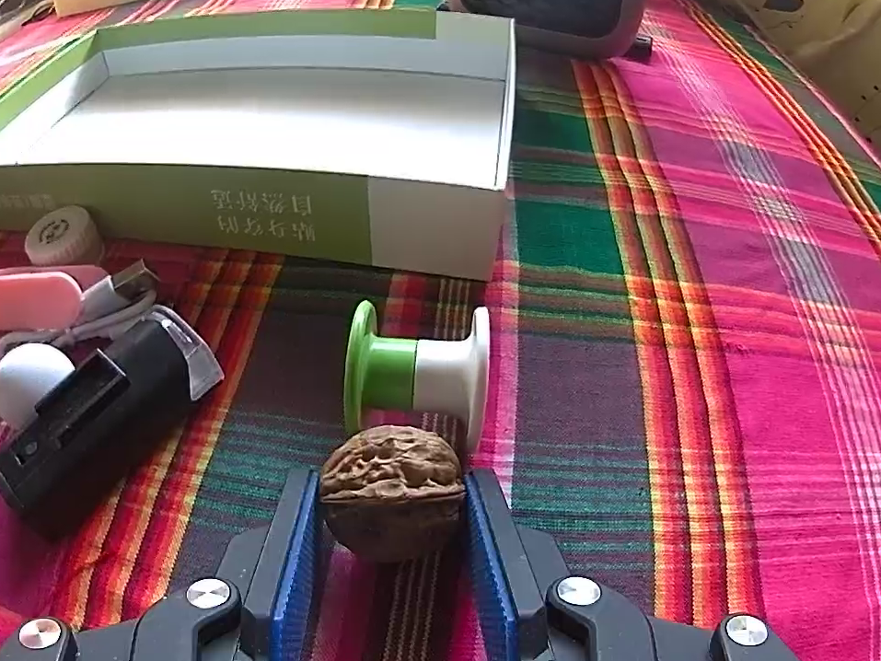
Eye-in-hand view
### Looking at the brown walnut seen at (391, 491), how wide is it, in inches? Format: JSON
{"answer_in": 1.1}

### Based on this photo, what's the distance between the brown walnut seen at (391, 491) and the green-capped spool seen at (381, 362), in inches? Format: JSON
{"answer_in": 1.2}

